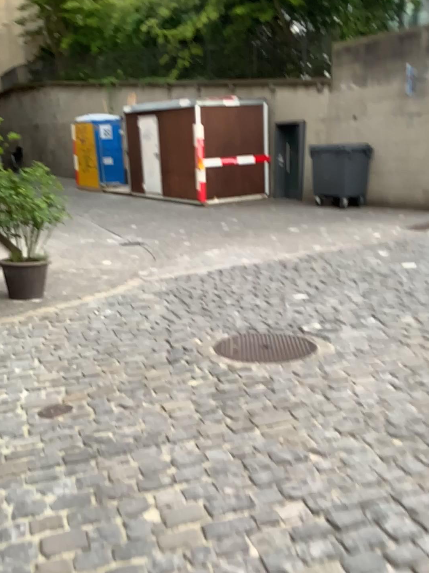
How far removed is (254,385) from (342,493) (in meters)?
1.25

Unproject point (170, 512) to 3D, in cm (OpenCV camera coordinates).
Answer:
(-17, 88, 243)

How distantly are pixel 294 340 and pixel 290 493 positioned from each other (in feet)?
6.70

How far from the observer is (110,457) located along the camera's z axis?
2.88m

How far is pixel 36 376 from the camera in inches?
158

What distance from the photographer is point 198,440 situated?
9.94 feet

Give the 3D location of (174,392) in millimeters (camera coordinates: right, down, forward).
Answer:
(-236, 617, 3660)

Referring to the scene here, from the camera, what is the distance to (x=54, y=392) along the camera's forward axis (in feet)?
12.3

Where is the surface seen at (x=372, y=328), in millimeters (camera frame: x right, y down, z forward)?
(1201, 324, 4775)

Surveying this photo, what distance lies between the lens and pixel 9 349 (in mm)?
4630

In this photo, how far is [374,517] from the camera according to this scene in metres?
2.34

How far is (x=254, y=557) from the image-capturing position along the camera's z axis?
2.15 m

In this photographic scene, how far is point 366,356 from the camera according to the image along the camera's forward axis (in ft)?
13.7

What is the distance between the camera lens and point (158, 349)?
446 cm
